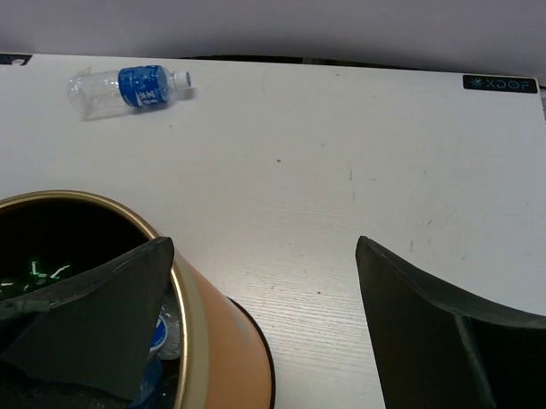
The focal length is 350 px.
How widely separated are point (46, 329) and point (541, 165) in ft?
1.953

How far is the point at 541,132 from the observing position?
19.88 inches

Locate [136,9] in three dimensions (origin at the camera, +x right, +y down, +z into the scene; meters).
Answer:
(-0.250, -0.357, 0.641)

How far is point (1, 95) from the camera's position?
713 mm

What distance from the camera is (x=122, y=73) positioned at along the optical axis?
1.965ft

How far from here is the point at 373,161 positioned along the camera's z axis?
20.49 inches

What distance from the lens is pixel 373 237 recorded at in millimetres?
463

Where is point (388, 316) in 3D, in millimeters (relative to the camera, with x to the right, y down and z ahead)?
(37, 36, 112)

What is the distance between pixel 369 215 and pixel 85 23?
0.655 m

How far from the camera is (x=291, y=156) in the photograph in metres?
0.543

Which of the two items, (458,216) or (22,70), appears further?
(22,70)

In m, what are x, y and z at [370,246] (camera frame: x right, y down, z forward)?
(0.038, 0.016, 0.135)

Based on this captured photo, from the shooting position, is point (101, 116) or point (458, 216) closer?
point (458, 216)

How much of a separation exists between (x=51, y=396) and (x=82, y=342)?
0.012 meters

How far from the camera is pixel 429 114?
0.547 meters

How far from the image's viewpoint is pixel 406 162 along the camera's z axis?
0.512m

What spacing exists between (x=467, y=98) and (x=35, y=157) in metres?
0.737

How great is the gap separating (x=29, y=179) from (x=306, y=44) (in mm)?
536

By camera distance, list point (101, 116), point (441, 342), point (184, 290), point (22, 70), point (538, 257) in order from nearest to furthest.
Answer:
point (441, 342), point (184, 290), point (538, 257), point (101, 116), point (22, 70)

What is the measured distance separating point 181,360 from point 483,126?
545 millimetres

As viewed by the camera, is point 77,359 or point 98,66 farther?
point 98,66

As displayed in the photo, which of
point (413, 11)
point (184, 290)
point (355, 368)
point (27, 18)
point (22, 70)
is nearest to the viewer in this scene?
point (184, 290)

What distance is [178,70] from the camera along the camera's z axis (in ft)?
2.221
